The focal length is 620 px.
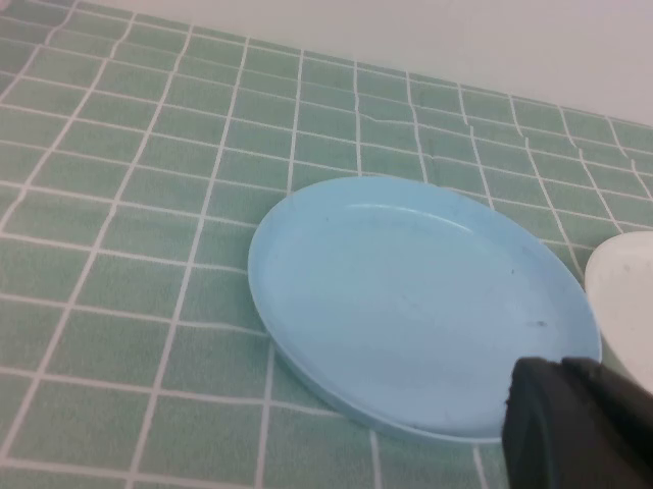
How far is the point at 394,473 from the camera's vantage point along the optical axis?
255mm

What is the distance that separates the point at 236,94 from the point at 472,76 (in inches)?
9.01

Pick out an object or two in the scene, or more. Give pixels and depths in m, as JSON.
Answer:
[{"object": "blue plate", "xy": [418, 307], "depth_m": 0.332}]

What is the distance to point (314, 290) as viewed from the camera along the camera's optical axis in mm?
326

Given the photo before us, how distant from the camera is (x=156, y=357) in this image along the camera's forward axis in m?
0.279

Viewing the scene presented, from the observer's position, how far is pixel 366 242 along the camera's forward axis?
0.363 metres

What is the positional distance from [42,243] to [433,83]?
35.4 cm

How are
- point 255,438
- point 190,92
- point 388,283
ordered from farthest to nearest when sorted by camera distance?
point 190,92, point 388,283, point 255,438

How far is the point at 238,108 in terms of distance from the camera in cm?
44.9

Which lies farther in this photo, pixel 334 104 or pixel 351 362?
pixel 334 104

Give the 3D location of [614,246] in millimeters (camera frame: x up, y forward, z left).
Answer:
(4, 388, -184)

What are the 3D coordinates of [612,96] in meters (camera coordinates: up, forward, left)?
(0.144, 0.572, -0.269)

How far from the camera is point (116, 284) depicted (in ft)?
1.006

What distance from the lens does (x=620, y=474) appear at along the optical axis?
74mm

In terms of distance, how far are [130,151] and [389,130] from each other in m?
0.187

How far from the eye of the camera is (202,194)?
36.9cm

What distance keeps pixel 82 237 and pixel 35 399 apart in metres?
0.100
